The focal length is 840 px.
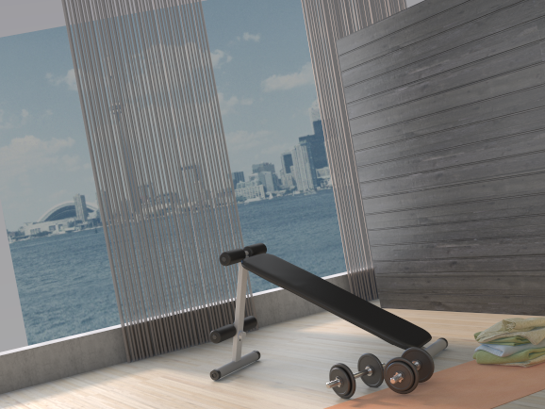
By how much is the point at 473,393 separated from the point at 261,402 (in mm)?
1082

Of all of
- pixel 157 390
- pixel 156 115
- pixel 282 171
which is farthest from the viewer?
pixel 282 171

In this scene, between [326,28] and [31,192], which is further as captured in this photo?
[31,192]

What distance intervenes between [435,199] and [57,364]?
292 centimetres

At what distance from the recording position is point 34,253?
36.0 meters

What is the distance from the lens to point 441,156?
577 centimetres

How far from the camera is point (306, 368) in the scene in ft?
15.9

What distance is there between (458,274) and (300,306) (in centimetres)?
158

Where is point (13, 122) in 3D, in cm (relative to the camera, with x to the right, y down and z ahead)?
(-1108, -348, 3592)

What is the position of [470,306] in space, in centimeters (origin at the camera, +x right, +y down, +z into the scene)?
(136, 71, 574)

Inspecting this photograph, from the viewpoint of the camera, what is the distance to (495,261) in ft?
17.9

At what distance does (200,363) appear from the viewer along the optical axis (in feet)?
18.3

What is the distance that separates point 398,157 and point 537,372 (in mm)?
2608

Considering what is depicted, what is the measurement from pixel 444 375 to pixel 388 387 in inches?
11.5

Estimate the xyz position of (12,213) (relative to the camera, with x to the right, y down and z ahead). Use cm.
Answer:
(-1119, 39, 3595)

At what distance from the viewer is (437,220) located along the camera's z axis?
5.90m

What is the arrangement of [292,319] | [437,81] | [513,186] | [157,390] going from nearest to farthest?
[157,390] < [513,186] < [437,81] < [292,319]

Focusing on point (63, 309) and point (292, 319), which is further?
point (63, 309)

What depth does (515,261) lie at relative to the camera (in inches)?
209

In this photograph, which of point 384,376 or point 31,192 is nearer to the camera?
point 384,376

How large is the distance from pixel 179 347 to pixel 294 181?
29699 mm

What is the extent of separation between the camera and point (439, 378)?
4.04 meters

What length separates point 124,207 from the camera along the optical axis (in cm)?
615
